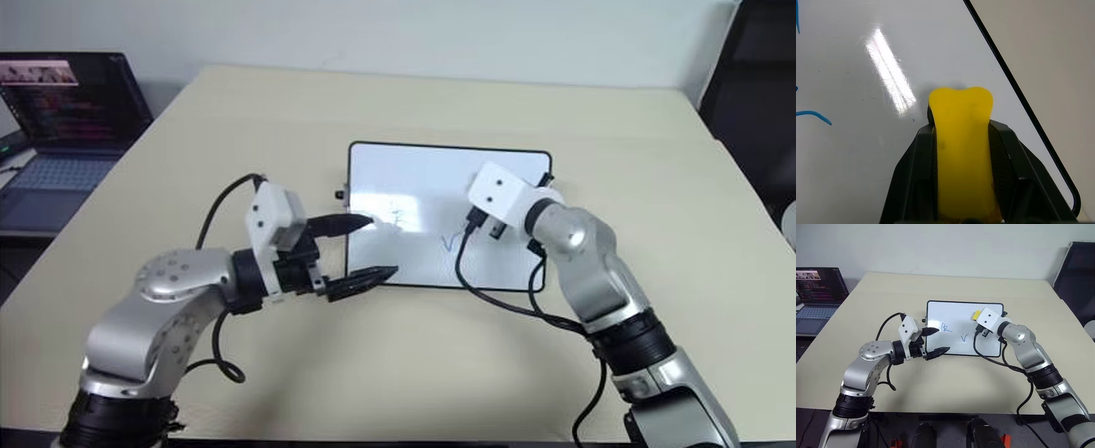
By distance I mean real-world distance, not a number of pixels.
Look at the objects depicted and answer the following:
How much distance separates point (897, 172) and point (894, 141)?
0.144 feet

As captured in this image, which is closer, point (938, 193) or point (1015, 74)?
point (938, 193)

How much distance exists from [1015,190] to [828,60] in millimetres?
118

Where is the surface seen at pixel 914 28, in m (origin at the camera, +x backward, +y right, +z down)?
(-0.121, -0.019, -0.055)

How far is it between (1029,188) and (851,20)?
0.131 meters

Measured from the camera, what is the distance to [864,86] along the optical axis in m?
0.108

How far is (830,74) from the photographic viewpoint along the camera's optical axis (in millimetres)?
106

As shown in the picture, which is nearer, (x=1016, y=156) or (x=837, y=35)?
(x=1016, y=156)

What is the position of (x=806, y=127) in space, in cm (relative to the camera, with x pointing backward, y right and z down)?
(-9.8, -7.4, 0.9)

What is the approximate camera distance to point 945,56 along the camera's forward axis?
12.0 cm

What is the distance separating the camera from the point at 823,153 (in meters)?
0.098

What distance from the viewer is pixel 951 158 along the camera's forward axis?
3.23 inches

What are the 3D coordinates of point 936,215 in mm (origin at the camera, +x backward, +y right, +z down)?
(-69, -2, 39)

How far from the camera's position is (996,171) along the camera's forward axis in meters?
0.076

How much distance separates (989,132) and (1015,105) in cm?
3.7

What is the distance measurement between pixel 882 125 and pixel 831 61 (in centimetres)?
4.9

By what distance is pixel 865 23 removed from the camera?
0.115 m

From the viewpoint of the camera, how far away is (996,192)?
0.076m

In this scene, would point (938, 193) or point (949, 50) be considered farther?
point (949, 50)

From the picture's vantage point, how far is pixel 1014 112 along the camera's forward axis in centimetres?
11.2
